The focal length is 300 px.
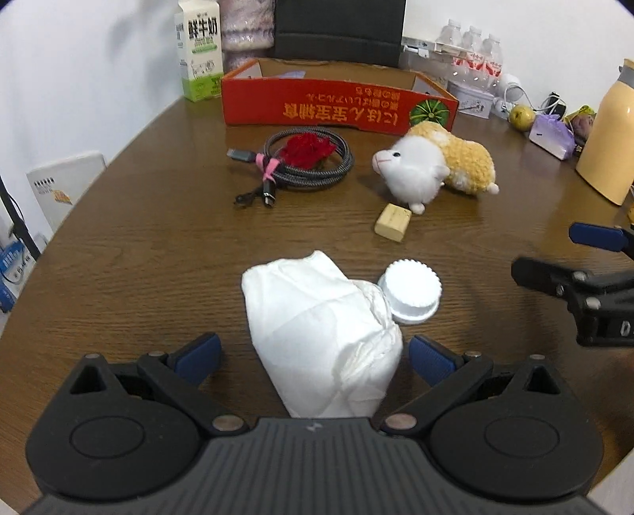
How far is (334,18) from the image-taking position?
1.380 ft

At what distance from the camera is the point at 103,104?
57.1 centimetres

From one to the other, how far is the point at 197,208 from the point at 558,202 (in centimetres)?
45.0

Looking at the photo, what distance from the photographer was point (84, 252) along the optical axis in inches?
7.61

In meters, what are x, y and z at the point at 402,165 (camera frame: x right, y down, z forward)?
(0.070, -0.080, 0.223)

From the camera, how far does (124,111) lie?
0.60 metres

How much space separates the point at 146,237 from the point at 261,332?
0.449ft

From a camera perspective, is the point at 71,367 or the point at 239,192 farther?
the point at 239,192

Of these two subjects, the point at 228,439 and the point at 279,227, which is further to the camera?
the point at 279,227

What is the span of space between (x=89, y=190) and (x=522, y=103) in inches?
36.60

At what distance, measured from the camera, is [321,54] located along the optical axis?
0.47 m

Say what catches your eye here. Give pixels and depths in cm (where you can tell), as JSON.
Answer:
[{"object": "white ribbed cap", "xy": [412, 291], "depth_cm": 16.4}, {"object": "crumpled white tissue", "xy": [321, 337], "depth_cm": 13.3}, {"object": "milk carton", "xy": [200, 52], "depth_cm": 41.2}, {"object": "coiled cable", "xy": [317, 175]}, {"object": "pale yellow block", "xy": [393, 222], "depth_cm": 21.3}, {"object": "yellow flask", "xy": [610, 135]}]

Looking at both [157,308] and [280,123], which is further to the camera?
[280,123]

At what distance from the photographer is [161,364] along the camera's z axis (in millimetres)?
83

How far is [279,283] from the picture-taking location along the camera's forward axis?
16.0 centimetres

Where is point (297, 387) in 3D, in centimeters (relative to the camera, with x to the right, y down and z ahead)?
(-0.8, 5.5, 12.5)

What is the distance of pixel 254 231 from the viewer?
0.22 m

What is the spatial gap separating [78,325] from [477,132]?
61.5 cm
